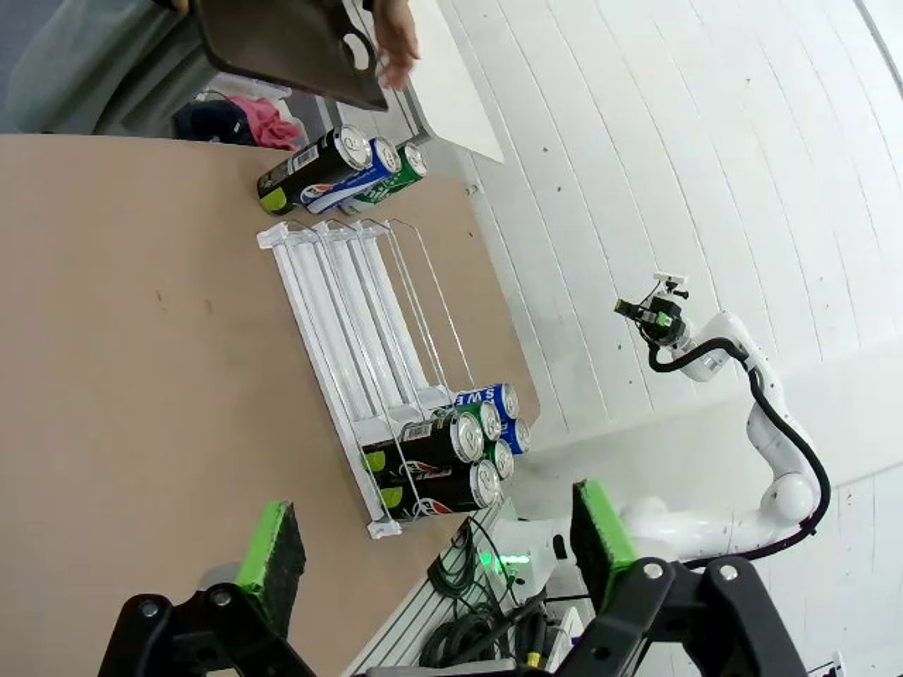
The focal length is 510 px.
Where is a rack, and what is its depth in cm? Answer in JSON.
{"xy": [377, 388], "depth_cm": 65.6}
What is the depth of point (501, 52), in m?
2.052
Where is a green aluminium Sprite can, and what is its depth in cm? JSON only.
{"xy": [484, 409], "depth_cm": 60.4}
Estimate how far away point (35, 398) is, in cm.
28.7
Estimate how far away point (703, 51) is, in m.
1.684
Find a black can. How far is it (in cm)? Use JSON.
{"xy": [466, 487], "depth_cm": 52.6}
